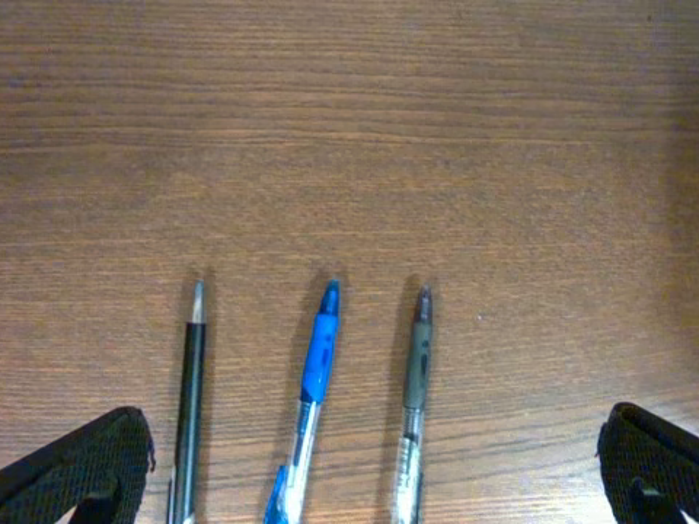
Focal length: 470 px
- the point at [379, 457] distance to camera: 22.6 cm
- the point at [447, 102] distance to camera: 24.1 cm
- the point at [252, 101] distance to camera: 23.9 cm
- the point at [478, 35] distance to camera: 24.4 cm
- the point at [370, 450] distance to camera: 22.6 cm
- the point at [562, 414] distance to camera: 23.0 cm
